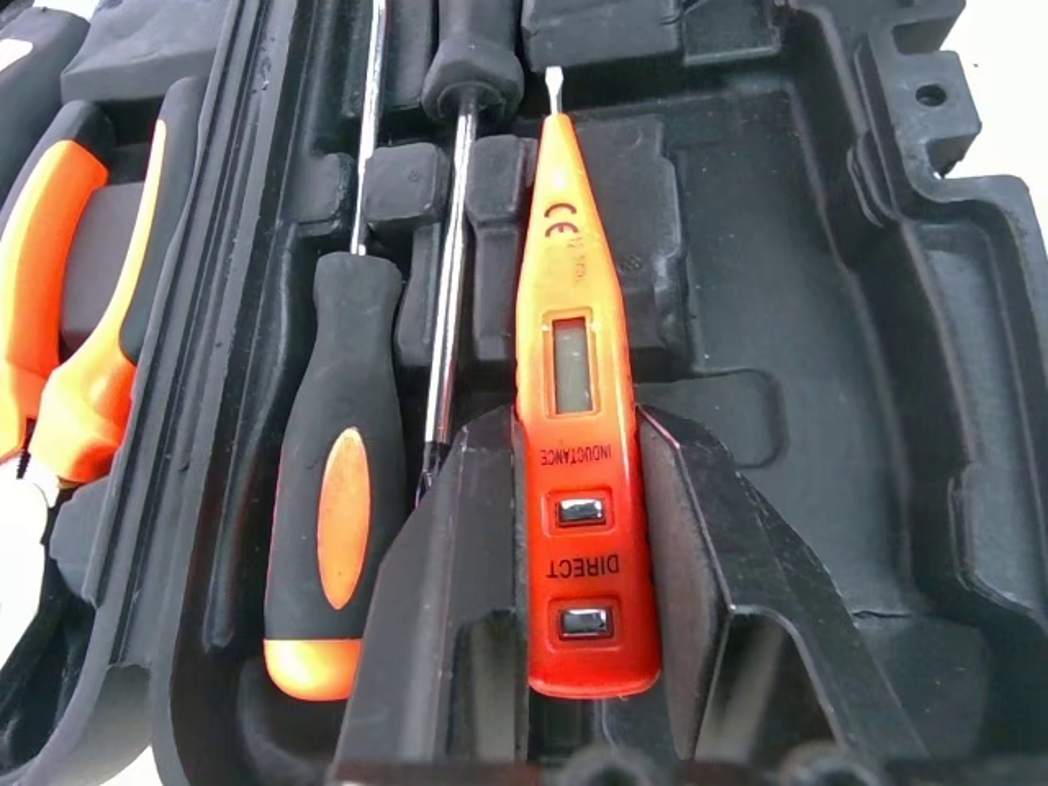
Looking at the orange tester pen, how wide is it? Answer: 0.6 inches
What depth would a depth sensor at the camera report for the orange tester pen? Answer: 3.8 inches
